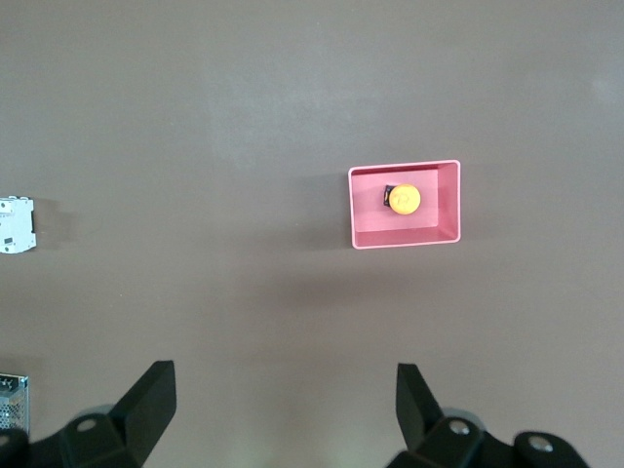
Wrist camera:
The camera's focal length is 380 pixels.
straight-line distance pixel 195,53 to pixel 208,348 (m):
0.448
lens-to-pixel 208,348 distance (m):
0.612
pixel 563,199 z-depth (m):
0.558
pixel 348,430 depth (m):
0.637
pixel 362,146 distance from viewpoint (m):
0.548
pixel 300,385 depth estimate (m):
0.622
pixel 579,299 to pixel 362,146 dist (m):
0.419
